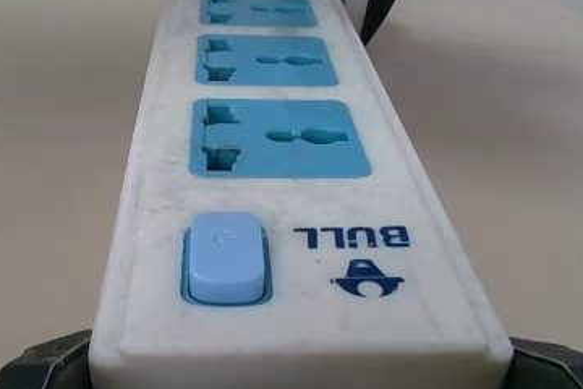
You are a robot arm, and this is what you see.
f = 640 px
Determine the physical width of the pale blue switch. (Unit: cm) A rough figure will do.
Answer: 1 cm
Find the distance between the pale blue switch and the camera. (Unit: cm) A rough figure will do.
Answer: 9 cm
